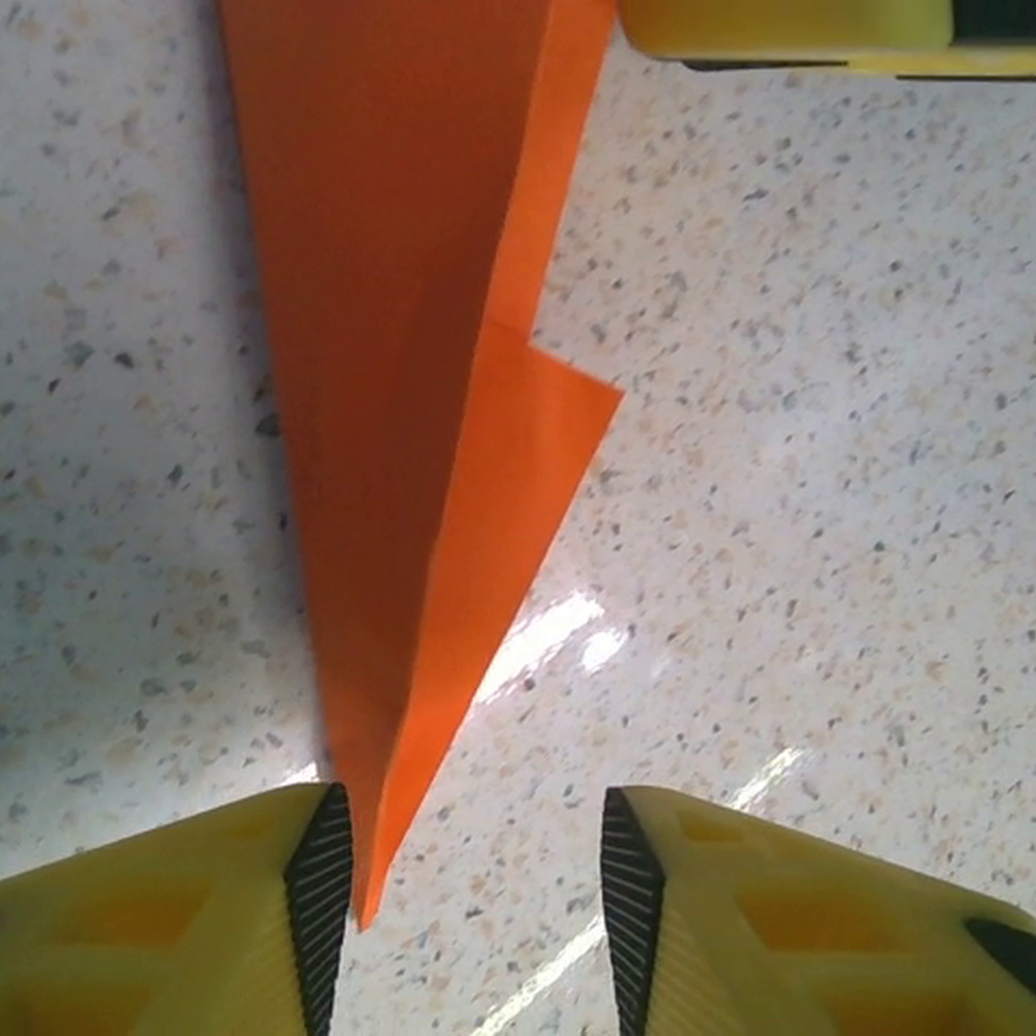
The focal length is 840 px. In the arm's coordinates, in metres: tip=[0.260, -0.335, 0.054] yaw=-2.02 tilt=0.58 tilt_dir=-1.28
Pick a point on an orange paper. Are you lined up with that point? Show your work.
Orange paper: pixel (409, 128)
Spot straight below the gripper: (367, 722)
Gap right in the image ~ 0.003 m
Gap up in the image ~ 0.084 m
Image right, in the arm's axes = (cos(yaw), sin(yaw)) = (cos(-2.02), sin(-2.02)) = (-0.434, -0.901)
Image up, in the arm's axes = (-sin(yaw), cos(yaw)) = (0.901, -0.434)
Move = gap right * image right + gap up * image up = 0.003 * (-0.434, -0.901) + 0.084 * (0.901, -0.434) = (0.074, -0.039) m
Target = tip + move = (0.260, -0.335) + (0.074, -0.039) = (0.334, -0.374) m
Length of the move = sqrt(0.074**2 + (-0.039)**2) = 0.084 m
Lined up (within 0.02 m)? 0.084 >= 0.02, so no
